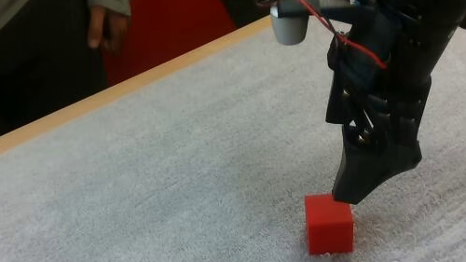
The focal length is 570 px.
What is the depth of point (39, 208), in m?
0.596
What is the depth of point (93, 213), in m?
0.580
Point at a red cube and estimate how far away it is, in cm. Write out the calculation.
Pixel: (329, 219)
Endpoints: (327, 195), (331, 252)
Span in pixels = √((331 - 327)² + (252 - 195)²) = 57 px
Real span ≈ 5.1 cm
Distance = focal length × real span / span in pixels = 570 × 5.1 / 57 = 51.0 cm
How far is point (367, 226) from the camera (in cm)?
53.2
